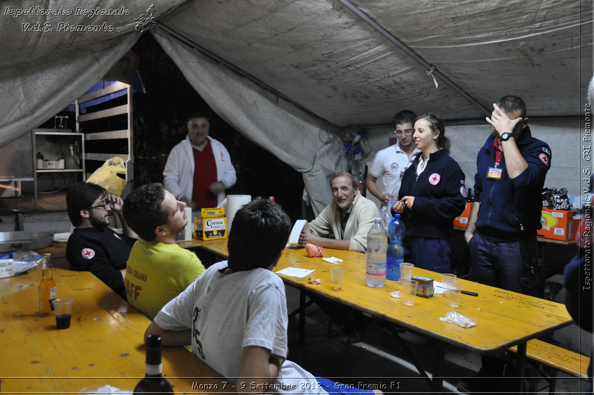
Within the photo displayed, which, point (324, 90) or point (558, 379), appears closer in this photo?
point (558, 379)

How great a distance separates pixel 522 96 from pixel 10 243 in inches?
165

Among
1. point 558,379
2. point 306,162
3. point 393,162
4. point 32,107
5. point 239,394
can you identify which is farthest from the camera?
point 306,162

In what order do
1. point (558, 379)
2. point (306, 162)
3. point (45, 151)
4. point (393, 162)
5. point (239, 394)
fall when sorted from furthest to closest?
point (45, 151) → point (306, 162) → point (393, 162) → point (558, 379) → point (239, 394)

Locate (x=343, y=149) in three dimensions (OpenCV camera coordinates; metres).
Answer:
(0.62, -0.64, 5.63)

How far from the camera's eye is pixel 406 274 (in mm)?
2379

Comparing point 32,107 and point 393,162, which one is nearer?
point 32,107

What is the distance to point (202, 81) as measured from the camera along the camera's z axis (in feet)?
14.1

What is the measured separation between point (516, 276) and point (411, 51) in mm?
1913

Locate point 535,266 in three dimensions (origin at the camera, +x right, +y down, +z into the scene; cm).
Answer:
(157, 45, 280)

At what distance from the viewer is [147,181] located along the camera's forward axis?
698 cm

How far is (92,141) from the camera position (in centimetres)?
823

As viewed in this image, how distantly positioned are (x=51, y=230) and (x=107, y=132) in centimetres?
267

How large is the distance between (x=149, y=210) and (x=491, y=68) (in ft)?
9.37

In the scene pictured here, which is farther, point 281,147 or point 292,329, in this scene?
point 281,147

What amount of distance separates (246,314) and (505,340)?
1085 mm

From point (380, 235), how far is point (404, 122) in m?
1.80

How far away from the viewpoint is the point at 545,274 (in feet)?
13.9

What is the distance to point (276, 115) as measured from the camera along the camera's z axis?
16.1 ft

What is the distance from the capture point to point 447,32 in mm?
3039

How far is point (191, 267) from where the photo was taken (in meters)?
1.85

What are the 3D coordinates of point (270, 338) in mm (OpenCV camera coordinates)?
(-78, 421, 1267)

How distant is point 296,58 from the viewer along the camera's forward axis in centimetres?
398
